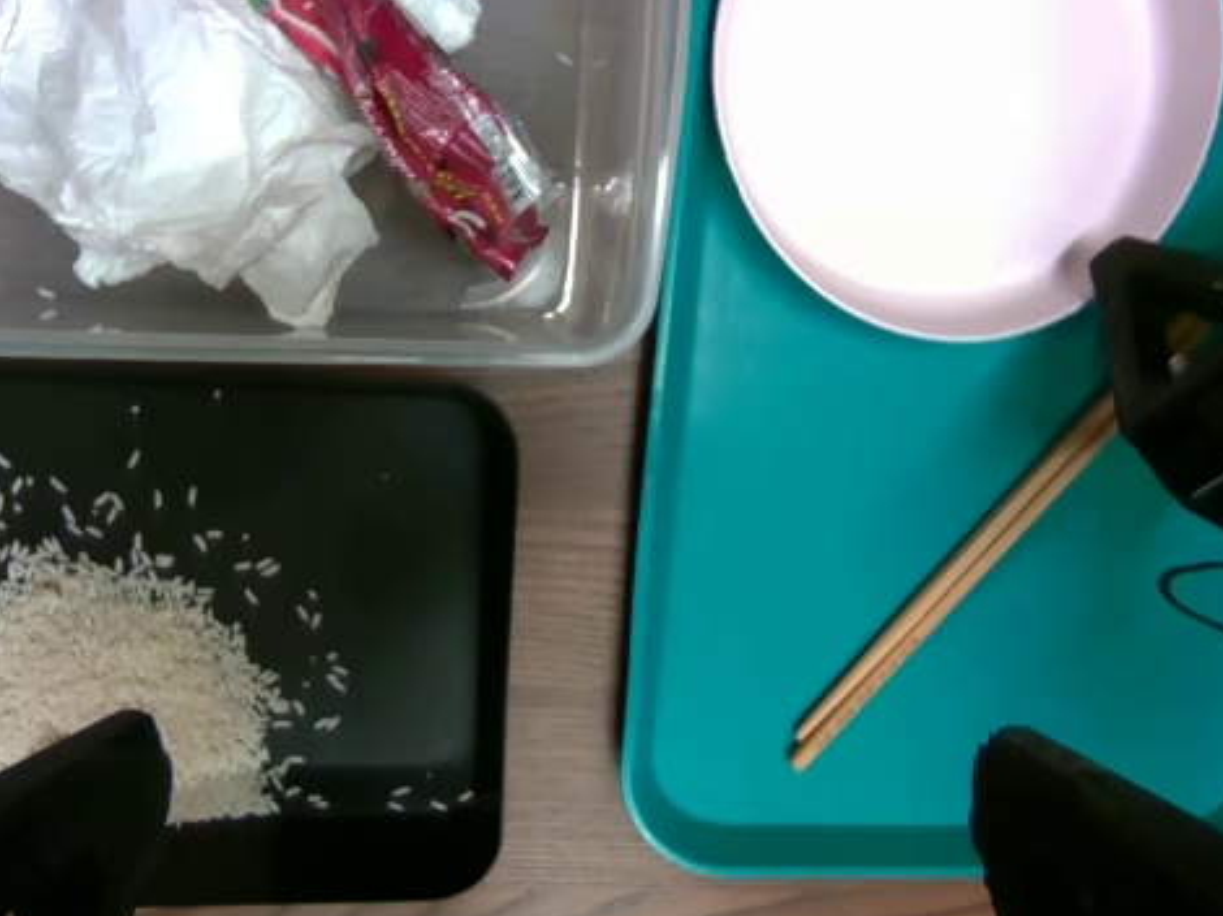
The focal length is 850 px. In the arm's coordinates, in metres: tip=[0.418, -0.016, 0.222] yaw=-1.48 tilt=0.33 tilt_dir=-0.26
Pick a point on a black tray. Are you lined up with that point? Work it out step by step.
Black tray: at (394, 513)
Going straight down, the gripper lands at: (502, 465)
Error right in the picture ≈ -0.040 m
Error up in the picture ≈ -0.018 m
Picture right, in the arm's axes = (cos(yaw), sin(yaw)) = (cos(-1.48), sin(-1.48)) = (0.091, -0.996)
Picture up, in the arm's axes = (-sin(yaw), cos(yaw)) = (0.996, 0.091)
Move = error right * picture right + error up * picture up = -0.040 * (0.091, -0.996) + (-0.018) * (0.996, 0.091) = (-0.022, 0.038) m
New position = tip + move = (0.418, -0.016) + (-0.022, 0.038) = (0.396, 0.022) m
Length of the move = sqrt((-0.022)^2 + 0.038^2) = 0.044 m
Lined up (within 0.02 m)? 0.044 >= 0.02, so no
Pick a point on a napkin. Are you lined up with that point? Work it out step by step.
Napkin: at (160, 147)
Going straight down, the gripper lands at: (502, 465)
Error right in the picture ≈ -0.099 m
Error up in the picture ≈ 0.100 m
Picture right, in the arm's axes = (cos(yaw), sin(yaw)) = (cos(-1.48), sin(-1.48)) = (0.091, -0.996)
Picture up, in the arm's axes = (-sin(yaw), cos(yaw)) = (0.996, 0.091)
Move = error right * picture right + error up * picture up = -0.099 * (0.091, -0.996) + 0.100 * (0.996, 0.091) = (0.091, 0.108) m
New position = tip + move = (0.418, -0.016) + (0.091, 0.108) = (0.509, 0.092) m
Length of the move = sqrt(0.091^2 + 0.108^2) = 0.141 m
Lined up (within 0.02 m)? 0.141 >= 0.02, so no
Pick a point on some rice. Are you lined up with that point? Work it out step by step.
Rice: at (55, 670)
Going straight down, the gripper lands at: (502, 465)
Error right in the picture ≈ -0.165 m
Error up in the picture ≈ -0.076 m
Picture right, in the arm's axes = (cos(yaw), sin(yaw)) = (cos(-1.48), sin(-1.48)) = (0.091, -0.996)
Picture up, in the arm's axes = (-sin(yaw), cos(yaw)) = (0.996, 0.091)
Move = error right * picture right + error up * picture up = -0.165 * (0.091, -0.996) + (-0.076) * (0.996, 0.091) = (-0.091, 0.157) m
New position = tip + move = (0.418, -0.016) + (-0.091, 0.157) = (0.327, 0.141) m
Length of the move = sqrt((-0.091)^2 + 0.157^2) = 0.181 m
Lined up (within 0.02 m)? 0.181 >= 0.02, so no
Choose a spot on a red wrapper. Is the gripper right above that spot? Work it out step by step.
Red wrapper: at (420, 121)
Going straight down, the gripper lands at: (502, 465)
Error right in the picture ≈ -0.026 m
Error up in the picture ≈ 0.113 m
Picture right, in the arm's axes = (cos(yaw), sin(yaw)) = (cos(-1.48), sin(-1.48)) = (0.091, -0.996)
Picture up, in the arm's axes = (-sin(yaw), cos(yaw)) = (0.996, 0.091)
Move = error right * picture right + error up * picture up = -0.026 * (0.091, -0.996) + 0.113 * (0.996, 0.091) = (0.110, 0.036) m
New position = tip + move = (0.418, -0.016) + (0.110, 0.036) = (0.528, 0.020) m
Length of the move = sqrt(0.110^2 + 0.036^2) = 0.116 m
Lined up (within 0.02 m)? 0.116 >= 0.02, so no
